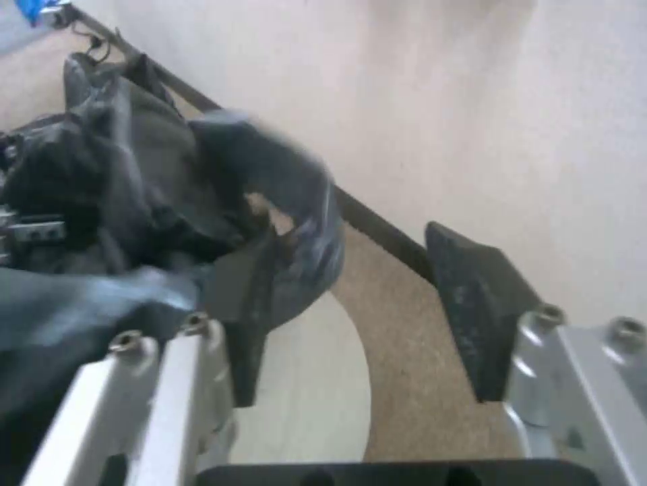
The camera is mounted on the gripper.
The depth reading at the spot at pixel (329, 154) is 68.1 cm.
